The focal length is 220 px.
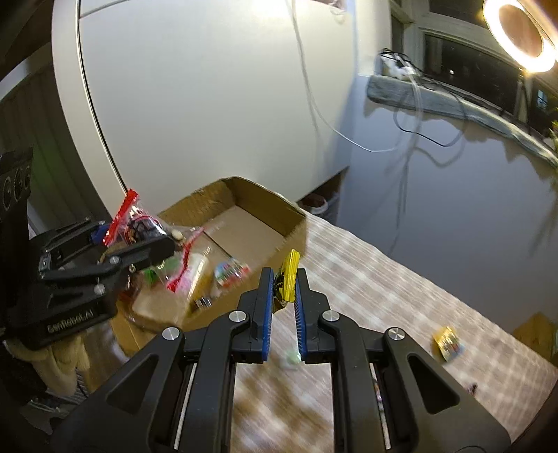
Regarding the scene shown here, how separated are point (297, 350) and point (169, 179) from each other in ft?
0.981

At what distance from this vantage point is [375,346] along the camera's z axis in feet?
0.197

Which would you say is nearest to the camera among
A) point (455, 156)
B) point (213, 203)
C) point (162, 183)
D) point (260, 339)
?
point (260, 339)

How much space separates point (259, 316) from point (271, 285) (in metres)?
0.026

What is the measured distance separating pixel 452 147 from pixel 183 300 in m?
0.645

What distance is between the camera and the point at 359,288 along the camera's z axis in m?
0.242

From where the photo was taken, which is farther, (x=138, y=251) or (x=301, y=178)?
(x=301, y=178)

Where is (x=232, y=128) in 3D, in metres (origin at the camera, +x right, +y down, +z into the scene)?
(-0.084, -0.159, 0.342)

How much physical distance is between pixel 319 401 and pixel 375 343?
159mm

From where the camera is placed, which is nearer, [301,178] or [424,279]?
[424,279]

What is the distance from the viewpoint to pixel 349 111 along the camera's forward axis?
22.00 inches

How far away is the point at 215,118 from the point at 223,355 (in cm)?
34.1

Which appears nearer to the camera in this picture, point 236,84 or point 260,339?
point 260,339

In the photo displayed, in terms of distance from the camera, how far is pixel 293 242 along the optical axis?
0.794ft

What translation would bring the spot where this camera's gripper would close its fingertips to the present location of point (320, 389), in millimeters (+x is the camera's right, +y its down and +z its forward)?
(38, 130, 31)

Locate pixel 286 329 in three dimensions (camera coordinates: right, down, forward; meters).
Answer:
(0.006, 0.120, 0.214)

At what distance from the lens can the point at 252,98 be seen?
1.104ft

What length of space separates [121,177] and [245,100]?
0.239 m

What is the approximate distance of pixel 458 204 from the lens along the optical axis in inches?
17.90

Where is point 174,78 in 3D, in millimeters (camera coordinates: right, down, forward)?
(-149, -199, 227)

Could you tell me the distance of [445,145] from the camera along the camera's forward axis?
414 millimetres

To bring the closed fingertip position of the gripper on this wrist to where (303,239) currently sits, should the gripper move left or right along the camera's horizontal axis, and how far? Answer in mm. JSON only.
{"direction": "right", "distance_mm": 27}

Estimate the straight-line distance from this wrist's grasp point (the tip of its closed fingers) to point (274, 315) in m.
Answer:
0.122

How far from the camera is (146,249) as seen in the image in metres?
0.122

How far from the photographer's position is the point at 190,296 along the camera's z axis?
20.5cm

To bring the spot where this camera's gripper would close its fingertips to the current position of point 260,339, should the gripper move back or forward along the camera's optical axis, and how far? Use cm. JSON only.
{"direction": "back", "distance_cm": 6.3}

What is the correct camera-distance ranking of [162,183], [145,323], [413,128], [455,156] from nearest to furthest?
[145,323] < [162,183] < [455,156] < [413,128]
